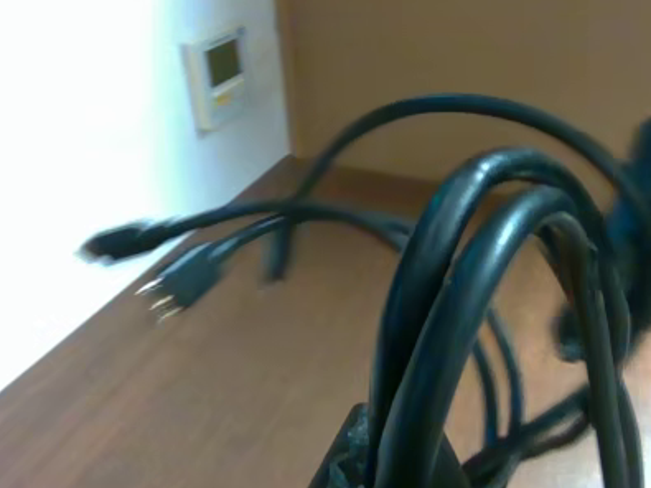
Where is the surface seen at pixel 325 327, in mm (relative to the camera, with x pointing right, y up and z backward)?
(2, -100, -647)

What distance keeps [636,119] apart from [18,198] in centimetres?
78.7

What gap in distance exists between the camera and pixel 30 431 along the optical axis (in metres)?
0.56

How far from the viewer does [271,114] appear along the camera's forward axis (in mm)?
956

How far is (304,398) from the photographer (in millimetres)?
561

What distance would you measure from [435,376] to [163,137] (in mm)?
726

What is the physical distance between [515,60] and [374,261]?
1.221ft

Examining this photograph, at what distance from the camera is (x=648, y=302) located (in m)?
0.15

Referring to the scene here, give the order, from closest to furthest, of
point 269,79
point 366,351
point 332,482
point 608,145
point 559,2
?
point 332,482, point 366,351, point 559,2, point 608,145, point 269,79

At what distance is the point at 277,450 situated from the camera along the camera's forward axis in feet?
1.68

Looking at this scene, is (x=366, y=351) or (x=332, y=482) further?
(x=366, y=351)

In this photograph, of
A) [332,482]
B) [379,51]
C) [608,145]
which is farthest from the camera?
[379,51]

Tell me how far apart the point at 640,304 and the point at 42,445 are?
1.838 ft

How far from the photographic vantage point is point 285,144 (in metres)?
1.02

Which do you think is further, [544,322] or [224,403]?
[544,322]

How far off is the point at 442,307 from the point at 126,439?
1.781 feet

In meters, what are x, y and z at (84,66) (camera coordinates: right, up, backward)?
(-0.254, 0.189, -0.612)

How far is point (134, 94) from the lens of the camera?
0.68 metres

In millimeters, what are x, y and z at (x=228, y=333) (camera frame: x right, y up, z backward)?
(-111, -105, -650)

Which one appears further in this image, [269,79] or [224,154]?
[269,79]

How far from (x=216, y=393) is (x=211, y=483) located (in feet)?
0.34

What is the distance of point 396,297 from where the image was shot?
0.245 ft

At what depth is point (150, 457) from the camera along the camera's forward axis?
52.2cm
